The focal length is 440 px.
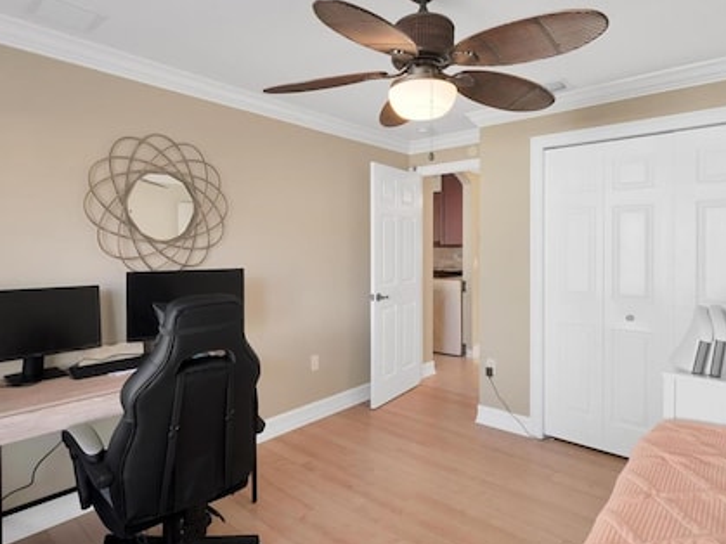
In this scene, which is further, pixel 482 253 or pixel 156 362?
pixel 482 253

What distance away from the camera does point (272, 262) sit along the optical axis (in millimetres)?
3229

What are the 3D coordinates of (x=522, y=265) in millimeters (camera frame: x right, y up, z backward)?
(1164, 50, -3261)

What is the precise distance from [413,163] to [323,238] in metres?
1.40

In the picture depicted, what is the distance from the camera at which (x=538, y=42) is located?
135cm

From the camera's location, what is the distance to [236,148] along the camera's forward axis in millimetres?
2966

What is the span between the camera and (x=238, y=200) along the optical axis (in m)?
2.99

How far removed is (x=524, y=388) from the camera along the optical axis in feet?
10.8

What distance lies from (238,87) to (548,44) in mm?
2100

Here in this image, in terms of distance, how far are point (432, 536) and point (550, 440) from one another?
144cm

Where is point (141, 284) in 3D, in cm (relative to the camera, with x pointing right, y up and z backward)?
(-118, -6, -237)

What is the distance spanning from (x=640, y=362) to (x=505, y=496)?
3.99ft

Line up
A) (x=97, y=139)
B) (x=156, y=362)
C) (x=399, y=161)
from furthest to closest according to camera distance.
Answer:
(x=399, y=161) → (x=97, y=139) → (x=156, y=362)

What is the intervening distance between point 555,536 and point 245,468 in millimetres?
1494

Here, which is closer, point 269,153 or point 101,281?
point 101,281

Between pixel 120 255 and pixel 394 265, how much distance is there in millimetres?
2173

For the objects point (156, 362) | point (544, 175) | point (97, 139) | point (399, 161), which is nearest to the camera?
point (156, 362)

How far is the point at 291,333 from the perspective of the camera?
11.1ft

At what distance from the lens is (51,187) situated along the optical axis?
86.4 inches

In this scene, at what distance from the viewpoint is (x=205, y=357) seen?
5.39 feet

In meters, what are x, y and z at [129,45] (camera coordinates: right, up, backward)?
(-1.22, 1.18, -2.28)

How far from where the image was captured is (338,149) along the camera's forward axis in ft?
12.2
